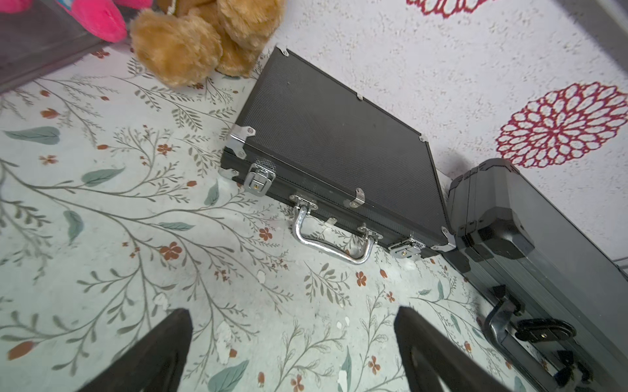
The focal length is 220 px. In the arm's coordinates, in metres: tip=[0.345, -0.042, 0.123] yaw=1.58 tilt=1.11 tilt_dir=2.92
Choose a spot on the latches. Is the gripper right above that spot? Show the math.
Latches: pixel (259, 176)
Going straight down, the gripper lands at: (240, 334)
Gap right in the picture ≈ -0.008 m, after correcting for the viewing angle (in raw pixels, the point is right of the landing spot)
Gap up in the picture ≈ 0.126 m
Picture right, in the arm's axes = (cos(yaw), sin(yaw)) = (cos(1.58), sin(1.58)) = (-0.009, 1.000)
Picture up, in the arm's axes = (-sin(yaw), cos(yaw)) = (-1.000, -0.009)
Move = gap right × picture right + gap up × picture up = -0.008 × (-0.009, 1.000) + 0.126 × (-1.000, -0.009) = (-0.126, -0.009) m
Target = tip + move = (0.345, -0.042) + (-0.126, -0.009) = (0.219, -0.051) m
Length of the move = √((-0.126)² + (-0.009)²) = 0.126 m
Lined up (within 0.02 m)? 0.126 ≥ 0.02, so no
